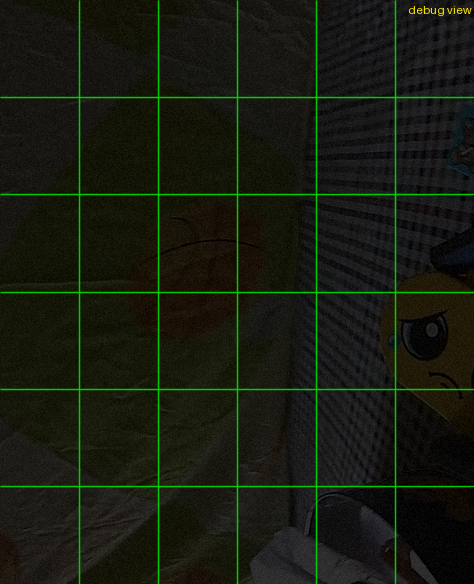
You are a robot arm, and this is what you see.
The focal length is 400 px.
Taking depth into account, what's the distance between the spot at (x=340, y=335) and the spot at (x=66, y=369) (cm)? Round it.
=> 31 centimeters.
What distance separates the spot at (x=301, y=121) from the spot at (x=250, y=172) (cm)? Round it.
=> 9 centimeters.
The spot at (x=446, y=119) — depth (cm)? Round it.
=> 23 centimeters.
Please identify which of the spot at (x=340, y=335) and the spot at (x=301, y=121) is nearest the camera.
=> The spot at (x=340, y=335).
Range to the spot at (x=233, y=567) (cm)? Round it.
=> 52 centimeters.
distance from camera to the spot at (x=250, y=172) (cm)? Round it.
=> 45 centimeters.
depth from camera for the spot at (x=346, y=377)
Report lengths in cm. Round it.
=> 37 centimeters.
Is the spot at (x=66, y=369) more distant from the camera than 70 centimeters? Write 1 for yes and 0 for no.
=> 0
